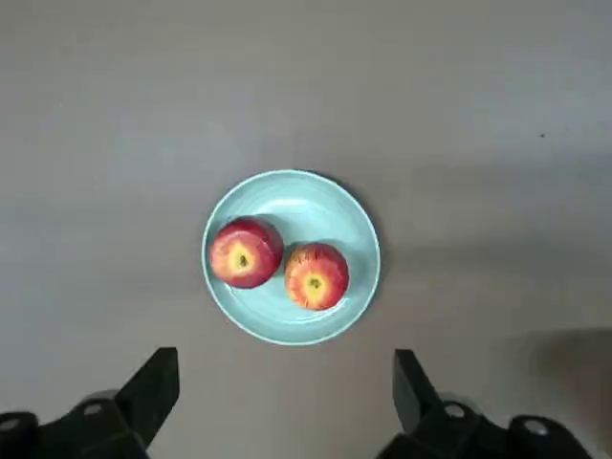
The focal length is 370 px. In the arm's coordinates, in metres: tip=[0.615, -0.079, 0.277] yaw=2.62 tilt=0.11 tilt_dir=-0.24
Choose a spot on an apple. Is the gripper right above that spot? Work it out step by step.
Apple: at (317, 268)
Spot straight below the gripper: (328, 248)
Error right in the image: about -0.009 m
Error up in the image: about -0.017 m
Image right, in the arm's axes = (cos(yaw), sin(yaw)) = (cos(2.62), sin(2.62)) = (-0.867, 0.498)
Image up, in the arm's axes = (-sin(yaw), cos(yaw)) = (-0.498, -0.867)
Move = error right * image right + error up * image up = -0.009 * (-0.867, 0.498) + (-0.017) * (-0.498, -0.867) = (0.016, 0.010) m
Goal = tip + move = (0.615, -0.079) + (0.016, 0.010) = (0.631, -0.069) m
Distance to move = sqrt(0.016^2 + 0.010^2) = 0.019 m
Lined up (within 0.02 m)? 0.019 < 0.02, so yes
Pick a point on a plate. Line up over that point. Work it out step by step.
Plate: at (309, 207)
Spot straight below the gripper: (328, 248)
Error right in the image: about -0.023 m
Error up in the image: about 0.039 m
Image right, in the arm's axes = (cos(yaw), sin(yaw)) = (cos(2.62), sin(2.62)) = (-0.867, 0.498)
Image up, in the arm's axes = (-sin(yaw), cos(yaw)) = (-0.498, -0.867)
Move = error right * image right + error up * image up = -0.023 * (-0.867, 0.498) + 0.039 * (-0.498, -0.867) = (0.001, -0.045) m
Goal = tip + move = (0.615, -0.079) + (0.001, -0.045) = (0.616, -0.124) m
Distance to move = sqrt(0.001^2 + (-0.045)^2) = 0.045 m
Lined up already (within 0.02 m)? 0.045 >= 0.02, so no
